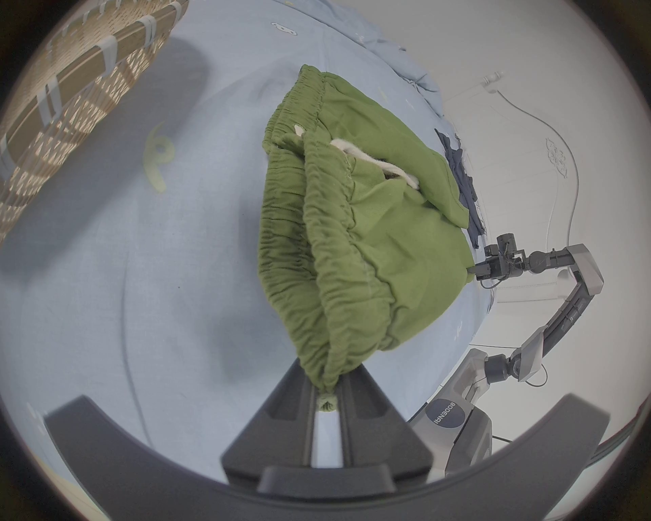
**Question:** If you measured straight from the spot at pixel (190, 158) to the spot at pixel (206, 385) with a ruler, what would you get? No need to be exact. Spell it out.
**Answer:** fourteen centimetres

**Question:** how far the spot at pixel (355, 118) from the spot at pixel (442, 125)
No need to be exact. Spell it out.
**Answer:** ninety-six centimetres

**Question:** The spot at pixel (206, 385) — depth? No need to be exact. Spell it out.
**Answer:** eight centimetres

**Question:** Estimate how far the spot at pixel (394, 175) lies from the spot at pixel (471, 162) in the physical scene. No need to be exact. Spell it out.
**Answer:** one hundred thirteen centimetres

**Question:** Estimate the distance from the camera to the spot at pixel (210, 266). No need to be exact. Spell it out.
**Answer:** nine centimetres

